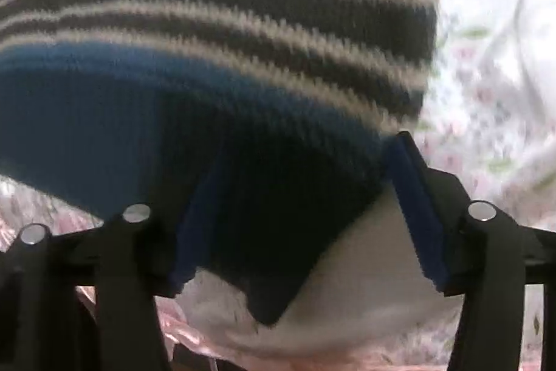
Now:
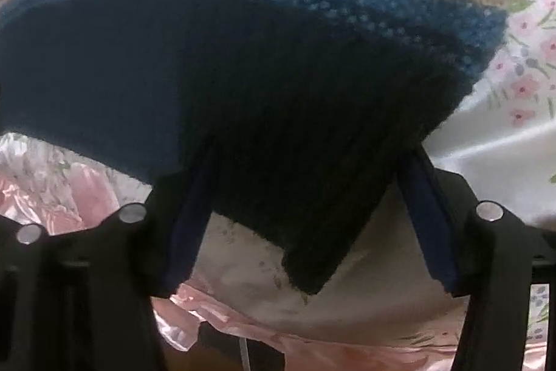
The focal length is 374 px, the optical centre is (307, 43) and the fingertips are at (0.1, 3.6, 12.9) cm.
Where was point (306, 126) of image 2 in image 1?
[256, 206]
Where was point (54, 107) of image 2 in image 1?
[41, 161]
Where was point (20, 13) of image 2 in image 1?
[5, 70]
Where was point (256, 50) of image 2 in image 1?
[216, 146]
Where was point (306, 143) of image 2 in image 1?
[256, 218]
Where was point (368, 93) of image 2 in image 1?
[302, 186]
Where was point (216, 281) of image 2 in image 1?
[189, 311]
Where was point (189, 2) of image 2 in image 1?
[161, 98]
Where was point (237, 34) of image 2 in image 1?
[201, 132]
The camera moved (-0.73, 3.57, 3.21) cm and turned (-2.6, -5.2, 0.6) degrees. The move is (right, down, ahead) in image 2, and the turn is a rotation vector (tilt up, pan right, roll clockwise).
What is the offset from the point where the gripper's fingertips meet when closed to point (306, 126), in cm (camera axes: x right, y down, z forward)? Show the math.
Same point in image 1: (256, 206)
Lens distortion: too large to triangulate
Estimated depth: about 12.0 cm
Right of the camera = (x - centre x) * depth / focal length = (306 - 307) * 12.0 / 374 = 0.0 cm
Down from the camera = (y - centre y) * depth / focal length = (126 - 43) * 12.0 / 374 = 2.7 cm
From the fingertips = (right, down, depth) - fingertips = (0.0, 2.7, 12.0) - (0.1, 3.6, 12.9) = (-0.1, -0.9, -0.9) cm
Would closing now pinch that exact spot? maybe
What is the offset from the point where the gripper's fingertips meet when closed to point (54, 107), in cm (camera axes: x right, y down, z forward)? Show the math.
Same point in image 1: (41, 161)
Lens distortion: too large to triangulate
Estimated depth: about 19.5 cm
Right of the camera: about -16.0 cm
Down from the camera: about 4.1 cm
From the fingertips = (right, down, depth) - fingertips = (-16.0, 4.1, 19.5) - (0.1, 3.6, 12.9) = (-16.1, 0.5, 6.6) cm
Would closing now pinch that exact spot? no
